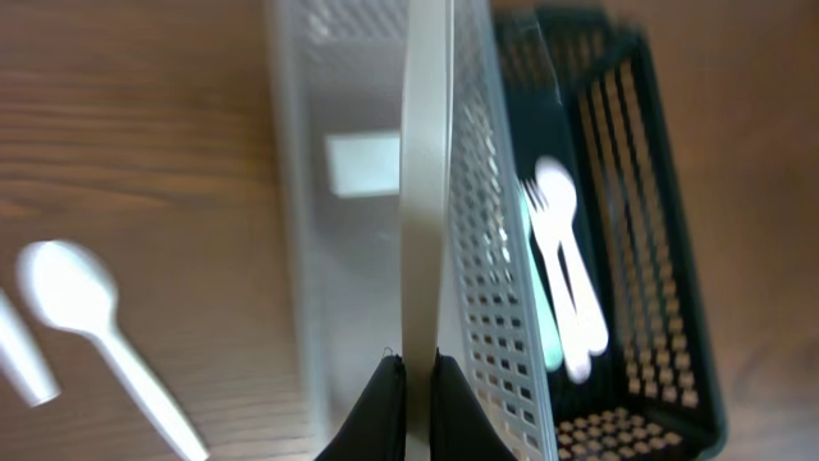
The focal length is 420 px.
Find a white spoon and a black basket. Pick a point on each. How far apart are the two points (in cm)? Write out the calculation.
White spoon: at (556, 185), depth: about 34.0 cm
Black basket: at (641, 414), depth: about 30.6 cm
Gap across the image: about 18.1 cm
Depth gap = 34.0 - 30.6 = 3.4 cm
Straight-line distance = sqrt(gap across the image^2 + depth gap^2) = sqrt(18.1^2 + 3.4^2) = 18.4 cm
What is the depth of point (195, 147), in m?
0.283
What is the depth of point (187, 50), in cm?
29.0
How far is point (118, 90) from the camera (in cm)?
27.6
